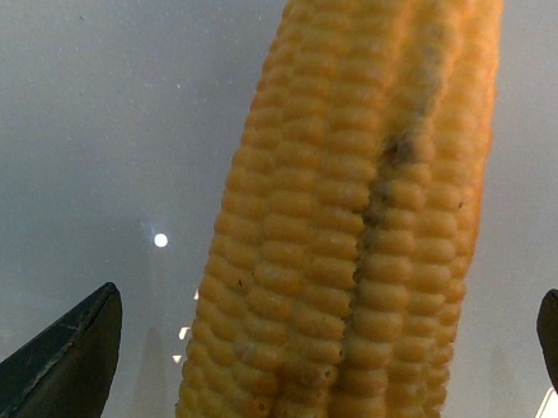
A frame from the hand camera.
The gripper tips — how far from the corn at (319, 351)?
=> ~3.1 centimetres
